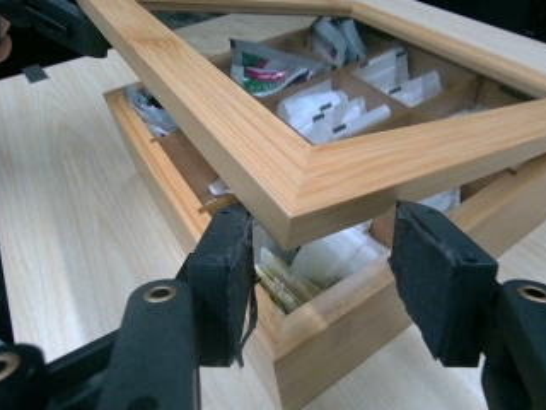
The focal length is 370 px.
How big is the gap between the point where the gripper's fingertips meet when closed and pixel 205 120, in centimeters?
4.7

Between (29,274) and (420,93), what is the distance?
0.30m

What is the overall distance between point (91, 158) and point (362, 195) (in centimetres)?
31.2

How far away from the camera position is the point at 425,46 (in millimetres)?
272

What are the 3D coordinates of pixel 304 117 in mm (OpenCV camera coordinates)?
(21, -57, 241)

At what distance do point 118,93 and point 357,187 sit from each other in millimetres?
226

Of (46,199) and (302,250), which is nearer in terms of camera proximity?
(302,250)

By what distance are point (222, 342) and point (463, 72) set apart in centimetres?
26.0

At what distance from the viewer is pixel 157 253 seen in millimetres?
258

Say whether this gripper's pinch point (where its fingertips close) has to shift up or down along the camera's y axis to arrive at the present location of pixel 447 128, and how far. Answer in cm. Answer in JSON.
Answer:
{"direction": "up", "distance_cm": 3.6}

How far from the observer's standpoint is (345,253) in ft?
0.57

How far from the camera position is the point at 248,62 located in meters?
0.28

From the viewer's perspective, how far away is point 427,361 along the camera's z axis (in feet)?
0.63

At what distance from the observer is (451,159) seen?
11.5cm

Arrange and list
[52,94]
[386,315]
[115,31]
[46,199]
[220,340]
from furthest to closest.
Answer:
[52,94]
[46,199]
[115,31]
[386,315]
[220,340]

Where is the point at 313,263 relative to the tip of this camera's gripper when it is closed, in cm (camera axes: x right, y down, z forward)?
(0.5, 2.2, 6.5)

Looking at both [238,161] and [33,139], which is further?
[33,139]

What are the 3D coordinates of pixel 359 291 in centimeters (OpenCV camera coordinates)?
(3.3, 3.3, 14.2)

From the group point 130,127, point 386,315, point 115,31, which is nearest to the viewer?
point 386,315

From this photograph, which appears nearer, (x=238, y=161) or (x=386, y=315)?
(x=238, y=161)

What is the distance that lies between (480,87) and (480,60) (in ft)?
0.06

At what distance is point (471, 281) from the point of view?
0.220ft

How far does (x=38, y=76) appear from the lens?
0.46m

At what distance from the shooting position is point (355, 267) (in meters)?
0.17

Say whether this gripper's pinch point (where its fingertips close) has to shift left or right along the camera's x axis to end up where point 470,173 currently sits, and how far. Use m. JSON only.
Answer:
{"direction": "right", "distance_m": 0.055}

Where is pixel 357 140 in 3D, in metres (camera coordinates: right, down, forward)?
(0.027, -0.020, 0.117)

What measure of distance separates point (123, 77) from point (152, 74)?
33.1 cm
